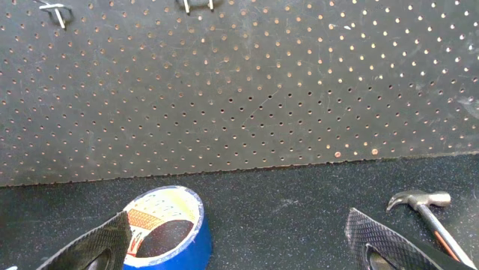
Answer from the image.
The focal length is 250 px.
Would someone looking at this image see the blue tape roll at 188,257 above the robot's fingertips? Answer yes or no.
No.
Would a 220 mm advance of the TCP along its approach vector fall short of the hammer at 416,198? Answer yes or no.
No
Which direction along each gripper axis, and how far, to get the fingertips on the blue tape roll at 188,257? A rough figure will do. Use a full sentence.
Reaching the blue tape roll at 188,257 means the fingers travel 43 mm to the left, 113 mm down and 59 mm forward.
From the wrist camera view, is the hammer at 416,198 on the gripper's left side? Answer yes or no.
No
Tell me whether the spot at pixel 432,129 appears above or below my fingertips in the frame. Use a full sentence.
In the frame, the spot at pixel 432,129 is above the fingertips.
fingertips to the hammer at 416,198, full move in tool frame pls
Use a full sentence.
Using the gripper's own axes, the move from the fingertips to the hammer at 416,198 is 190 mm to the right, 109 mm down and 131 mm forward.
